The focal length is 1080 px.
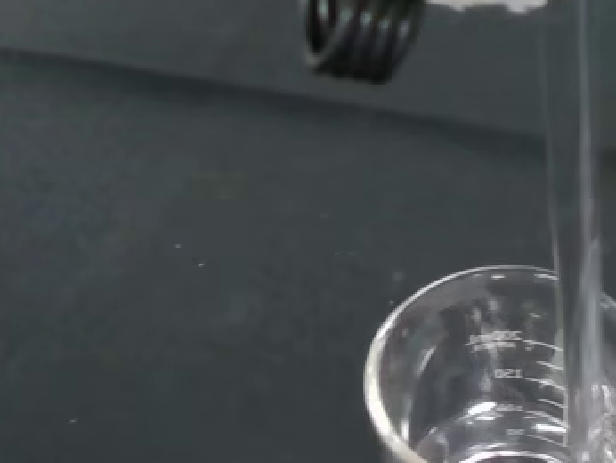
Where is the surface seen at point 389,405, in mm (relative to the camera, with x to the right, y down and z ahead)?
(20, 42, 264)

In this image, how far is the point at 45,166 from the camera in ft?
1.572

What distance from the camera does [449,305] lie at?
10.90 inches

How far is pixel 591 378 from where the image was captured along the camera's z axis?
0.917ft

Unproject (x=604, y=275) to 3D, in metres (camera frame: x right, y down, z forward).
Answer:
(0.108, 0.016, 0.390)

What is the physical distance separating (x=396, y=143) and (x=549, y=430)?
177 millimetres

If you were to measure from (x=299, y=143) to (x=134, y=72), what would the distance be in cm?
10.1

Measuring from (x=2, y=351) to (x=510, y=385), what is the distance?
20.0 cm

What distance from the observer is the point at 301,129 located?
0.471 metres

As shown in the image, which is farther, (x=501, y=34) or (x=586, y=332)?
(x=501, y=34)

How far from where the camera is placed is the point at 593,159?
43.0cm

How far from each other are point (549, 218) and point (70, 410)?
7.46 inches

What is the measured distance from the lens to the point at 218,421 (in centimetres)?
37.1

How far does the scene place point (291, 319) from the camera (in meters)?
0.397

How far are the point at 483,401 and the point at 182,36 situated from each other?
29.1 cm

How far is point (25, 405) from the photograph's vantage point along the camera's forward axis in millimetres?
389

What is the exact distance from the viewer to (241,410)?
37.3cm

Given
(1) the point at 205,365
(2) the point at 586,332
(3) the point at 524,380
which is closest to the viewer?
(2) the point at 586,332

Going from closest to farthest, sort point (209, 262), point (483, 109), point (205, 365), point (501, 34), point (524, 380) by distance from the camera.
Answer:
point (524, 380) → point (205, 365) → point (209, 262) → point (483, 109) → point (501, 34)

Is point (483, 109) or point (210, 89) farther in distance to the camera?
point (210, 89)

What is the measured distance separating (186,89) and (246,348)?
0.158 meters

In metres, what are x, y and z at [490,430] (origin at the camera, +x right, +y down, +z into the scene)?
(0.053, 0.058, 0.313)

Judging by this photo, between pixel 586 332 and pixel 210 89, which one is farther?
pixel 210 89
